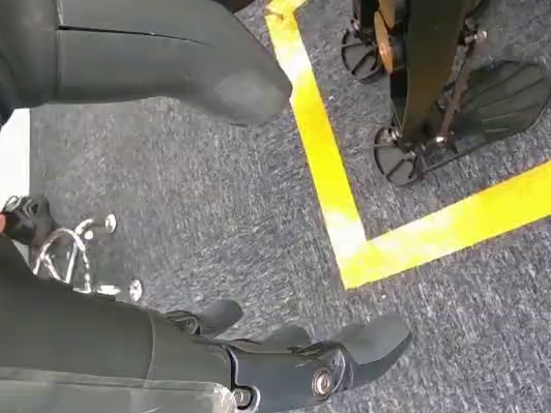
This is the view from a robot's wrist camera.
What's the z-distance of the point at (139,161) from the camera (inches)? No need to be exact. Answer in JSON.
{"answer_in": 42}
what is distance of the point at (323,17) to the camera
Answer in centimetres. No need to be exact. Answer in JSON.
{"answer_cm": 76}
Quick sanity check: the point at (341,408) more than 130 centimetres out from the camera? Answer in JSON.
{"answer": false}
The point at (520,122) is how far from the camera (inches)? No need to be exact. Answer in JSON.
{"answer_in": 21}
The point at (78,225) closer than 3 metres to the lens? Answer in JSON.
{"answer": true}
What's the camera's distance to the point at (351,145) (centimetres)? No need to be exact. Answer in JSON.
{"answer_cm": 69}
